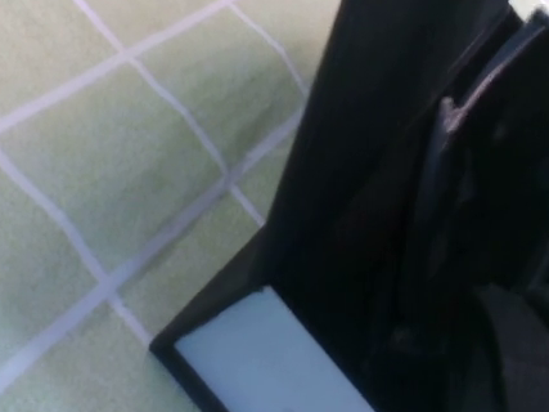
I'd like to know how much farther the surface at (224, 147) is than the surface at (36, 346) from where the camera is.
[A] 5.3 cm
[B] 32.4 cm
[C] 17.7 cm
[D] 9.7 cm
A
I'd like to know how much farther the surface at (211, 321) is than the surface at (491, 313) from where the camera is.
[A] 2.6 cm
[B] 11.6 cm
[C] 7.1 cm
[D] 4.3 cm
D
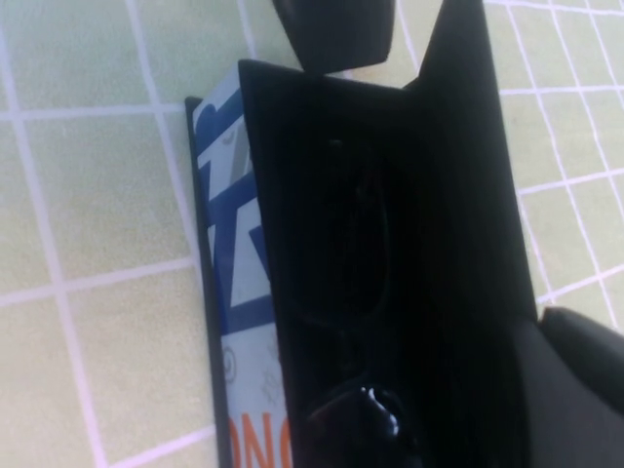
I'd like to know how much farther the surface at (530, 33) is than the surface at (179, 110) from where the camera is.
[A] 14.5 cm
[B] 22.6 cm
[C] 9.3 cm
A
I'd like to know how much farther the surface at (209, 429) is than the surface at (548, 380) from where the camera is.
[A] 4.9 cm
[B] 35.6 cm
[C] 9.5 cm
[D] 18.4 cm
C
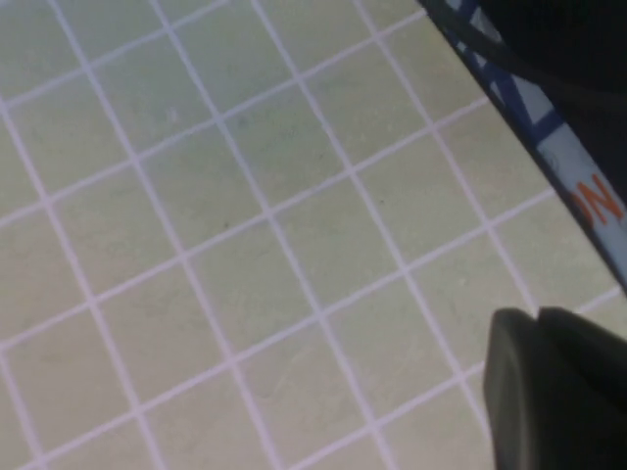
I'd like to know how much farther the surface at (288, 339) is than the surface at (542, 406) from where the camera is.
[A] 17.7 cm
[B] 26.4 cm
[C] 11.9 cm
A
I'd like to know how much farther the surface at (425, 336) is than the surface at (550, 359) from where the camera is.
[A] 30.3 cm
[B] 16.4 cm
B
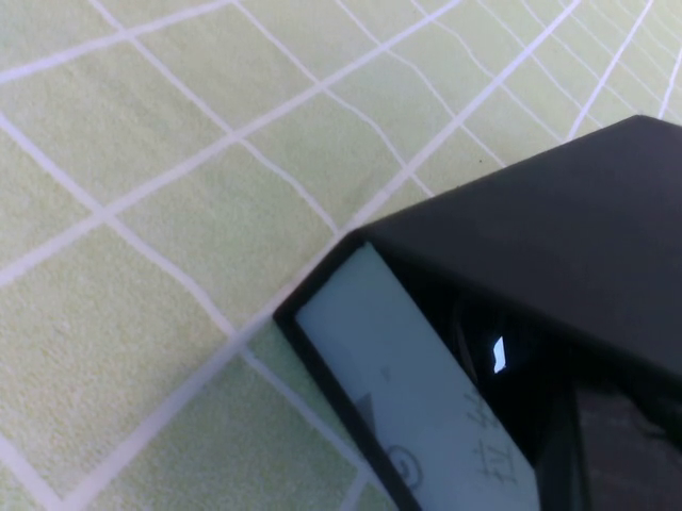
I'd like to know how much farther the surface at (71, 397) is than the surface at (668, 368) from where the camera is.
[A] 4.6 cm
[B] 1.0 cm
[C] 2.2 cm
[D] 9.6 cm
C
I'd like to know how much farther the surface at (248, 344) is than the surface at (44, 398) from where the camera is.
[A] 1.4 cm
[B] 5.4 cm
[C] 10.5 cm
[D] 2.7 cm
D
